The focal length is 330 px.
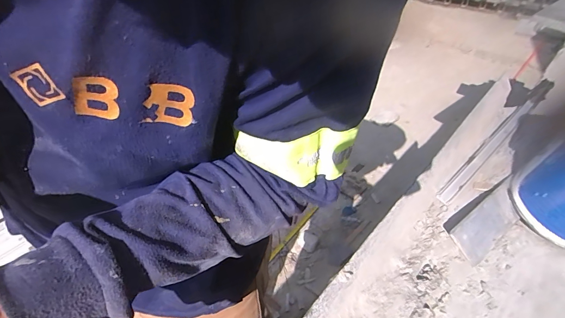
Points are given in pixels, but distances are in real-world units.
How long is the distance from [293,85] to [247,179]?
9.7cm

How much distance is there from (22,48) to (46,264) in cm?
11.4

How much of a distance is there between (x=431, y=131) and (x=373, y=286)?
222.8 centimetres

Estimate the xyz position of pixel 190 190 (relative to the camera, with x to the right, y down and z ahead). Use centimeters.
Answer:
(-6.9, 2.4, 24.9)

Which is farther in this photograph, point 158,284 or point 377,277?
point 377,277

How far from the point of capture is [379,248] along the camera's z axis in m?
0.290

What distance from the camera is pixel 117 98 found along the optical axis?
0.624ft

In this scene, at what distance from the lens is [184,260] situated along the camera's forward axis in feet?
0.761

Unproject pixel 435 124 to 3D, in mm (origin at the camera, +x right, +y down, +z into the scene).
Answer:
(1087, -246, 2375)

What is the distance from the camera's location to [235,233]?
262 millimetres

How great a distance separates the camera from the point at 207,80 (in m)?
0.191

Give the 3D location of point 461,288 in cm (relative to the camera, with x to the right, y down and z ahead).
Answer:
(15.4, 11.2, 28.7)

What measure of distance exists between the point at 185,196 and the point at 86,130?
0.259 feet

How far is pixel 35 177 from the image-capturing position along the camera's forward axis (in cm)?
25.0

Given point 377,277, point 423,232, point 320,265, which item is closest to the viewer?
point 377,277

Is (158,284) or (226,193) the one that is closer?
(158,284)

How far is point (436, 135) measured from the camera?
7.596ft

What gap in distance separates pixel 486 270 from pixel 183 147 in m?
0.281

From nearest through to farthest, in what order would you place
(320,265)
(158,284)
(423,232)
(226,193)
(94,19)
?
1. (94,19)
2. (158,284)
3. (226,193)
4. (423,232)
5. (320,265)

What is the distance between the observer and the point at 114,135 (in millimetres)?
210

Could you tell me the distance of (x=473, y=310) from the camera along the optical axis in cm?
27.3

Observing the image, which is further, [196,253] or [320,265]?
[320,265]

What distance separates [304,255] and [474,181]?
49.67 inches
